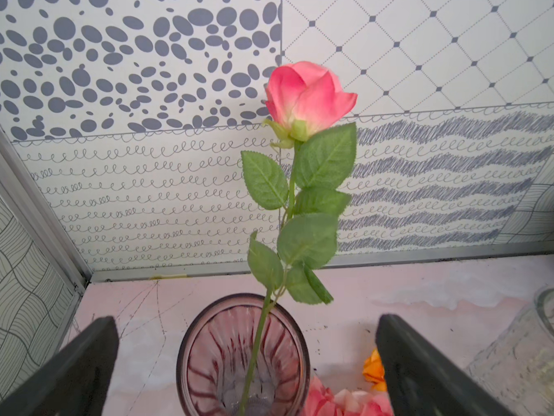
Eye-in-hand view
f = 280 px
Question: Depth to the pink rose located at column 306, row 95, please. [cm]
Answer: Approximately 20.1cm

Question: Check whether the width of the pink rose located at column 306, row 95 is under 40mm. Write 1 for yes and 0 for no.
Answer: 0

